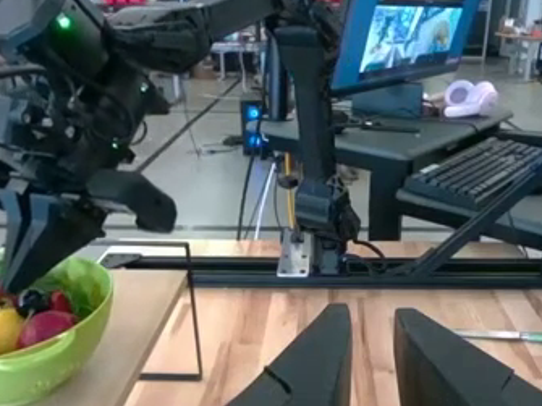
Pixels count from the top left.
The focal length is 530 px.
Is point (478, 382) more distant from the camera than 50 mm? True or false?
true
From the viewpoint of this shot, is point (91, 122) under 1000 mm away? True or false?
true
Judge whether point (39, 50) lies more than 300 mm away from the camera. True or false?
true
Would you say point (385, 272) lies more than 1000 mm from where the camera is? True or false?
false
